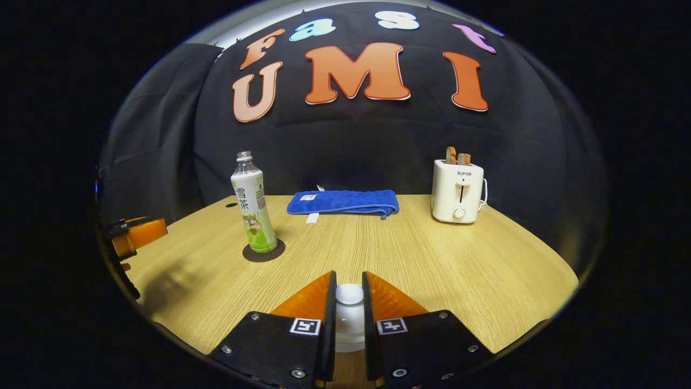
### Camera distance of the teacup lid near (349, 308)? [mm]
99

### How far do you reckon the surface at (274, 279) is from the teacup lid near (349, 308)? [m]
0.186

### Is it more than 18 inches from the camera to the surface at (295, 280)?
no

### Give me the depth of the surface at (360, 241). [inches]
13.9

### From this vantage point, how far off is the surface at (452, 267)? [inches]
9.1

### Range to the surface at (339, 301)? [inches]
4.1

